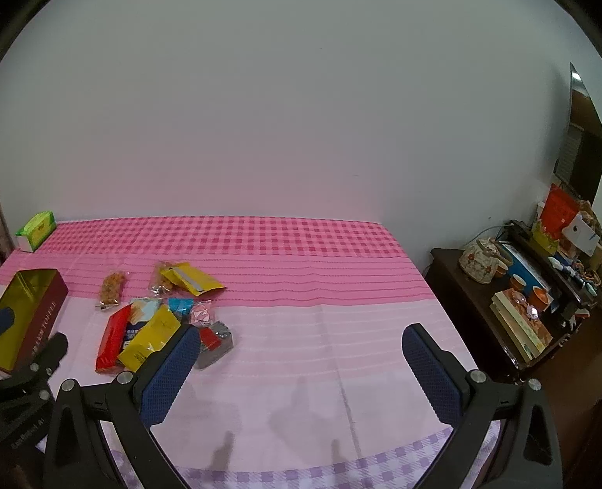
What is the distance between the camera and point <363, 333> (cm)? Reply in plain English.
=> That's 33.9 cm.
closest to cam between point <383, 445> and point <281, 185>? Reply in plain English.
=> Point <383, 445>.
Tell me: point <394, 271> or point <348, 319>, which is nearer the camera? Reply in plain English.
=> Going with point <348, 319>.
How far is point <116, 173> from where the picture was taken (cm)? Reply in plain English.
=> 46.6 cm from the camera.
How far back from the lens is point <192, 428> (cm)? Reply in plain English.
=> Around 18.9 cm.
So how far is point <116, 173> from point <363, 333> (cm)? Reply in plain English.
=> Roughly 66.6 cm.
